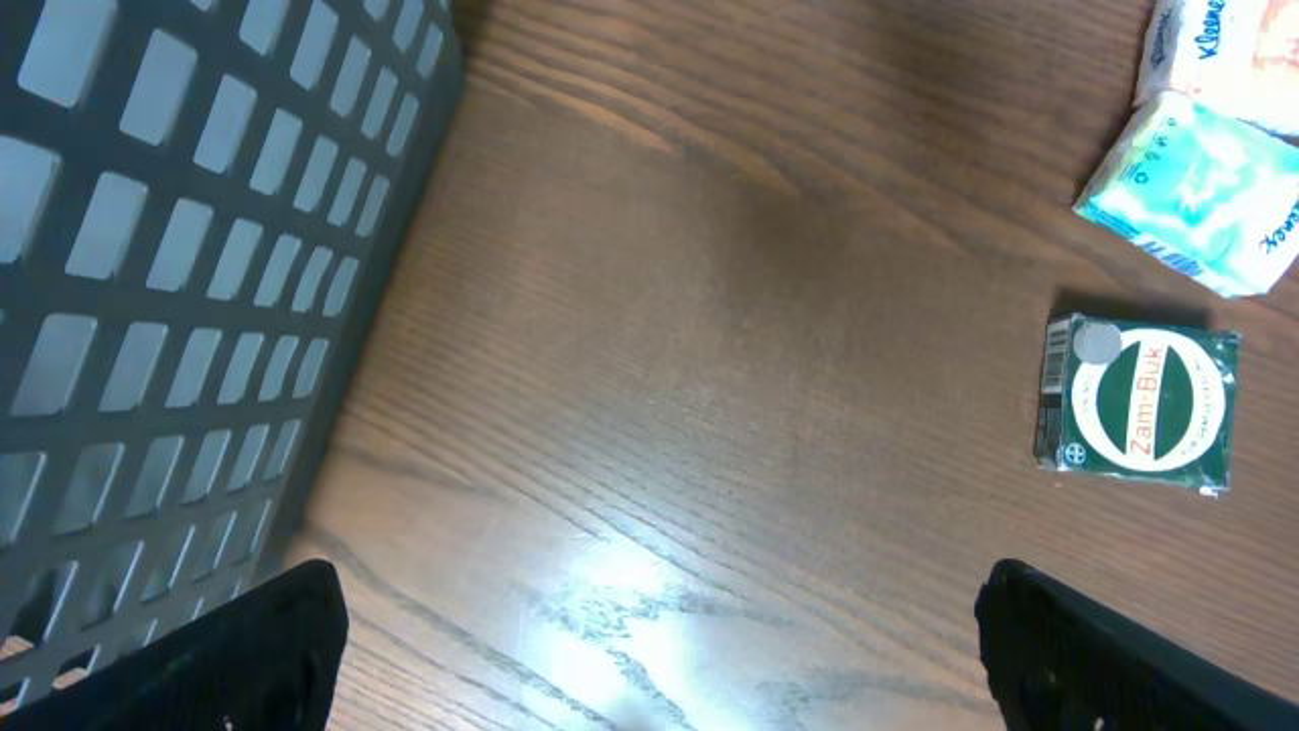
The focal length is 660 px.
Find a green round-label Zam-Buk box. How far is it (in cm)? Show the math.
Position in the image: (1139, 378)
Opposite edges: (1130, 478), (1148, 323)
Apparent size = sqrt((1148 - 1130)^2 + (478 - 323)^2) = 156 px
True size ≈ 6.1 cm
Distance from the camera = focal length * true size / apparent size = 660 * 6.1 / 156 = 25.8 cm
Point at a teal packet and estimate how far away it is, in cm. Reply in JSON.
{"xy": [1192, 189], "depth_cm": 25.5}
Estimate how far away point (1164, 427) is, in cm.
25.5
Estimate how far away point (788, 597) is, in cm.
29.3
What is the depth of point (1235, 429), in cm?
27.4
